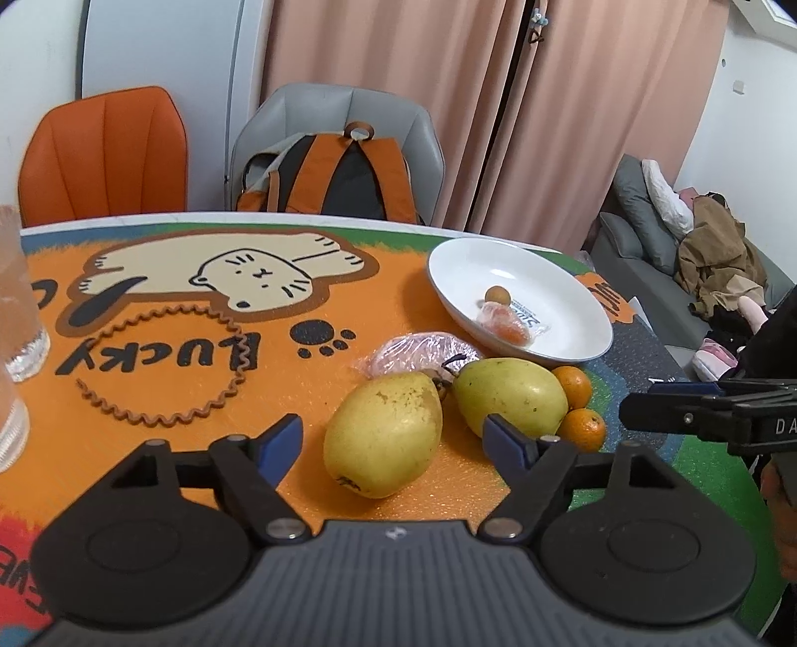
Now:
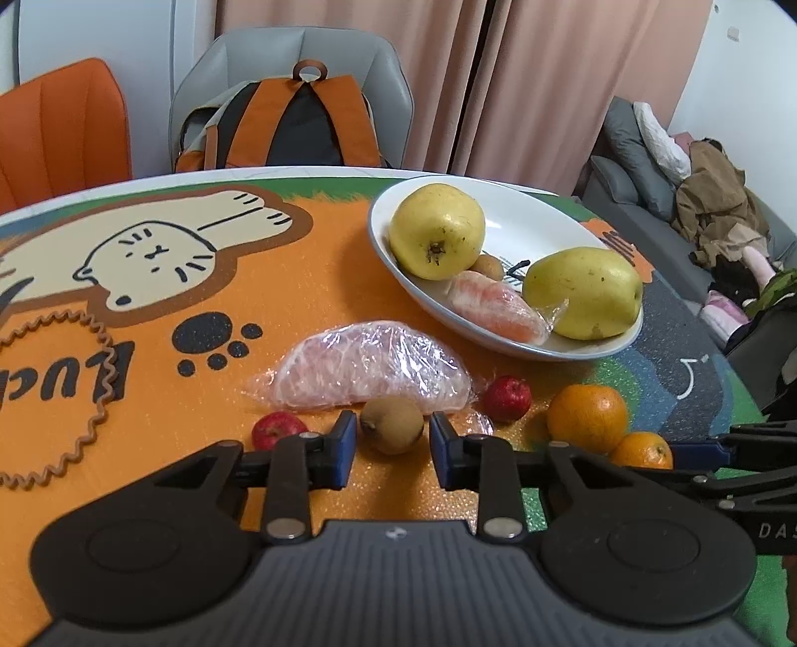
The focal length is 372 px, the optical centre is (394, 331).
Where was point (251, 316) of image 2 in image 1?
[346, 325]
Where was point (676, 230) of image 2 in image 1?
[677, 283]
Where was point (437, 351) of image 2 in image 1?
[473, 352]
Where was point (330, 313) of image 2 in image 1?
[400, 328]
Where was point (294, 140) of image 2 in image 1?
[345, 192]
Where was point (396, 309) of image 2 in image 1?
[443, 327]
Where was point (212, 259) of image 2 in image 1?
[309, 284]
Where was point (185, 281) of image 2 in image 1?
[291, 297]
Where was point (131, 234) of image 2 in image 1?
[235, 256]
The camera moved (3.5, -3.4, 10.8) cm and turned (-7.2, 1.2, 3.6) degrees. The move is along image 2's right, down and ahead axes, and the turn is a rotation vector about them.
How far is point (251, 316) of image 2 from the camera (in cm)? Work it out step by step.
Same point in image 1: (346, 325)
Lens distortion: too large to triangulate
Estimated depth ~ 21.0 cm
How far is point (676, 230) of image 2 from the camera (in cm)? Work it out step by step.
Same point in image 1: (677, 283)
Lens distortion: too large to triangulate
Estimated depth ~ 147.3 cm
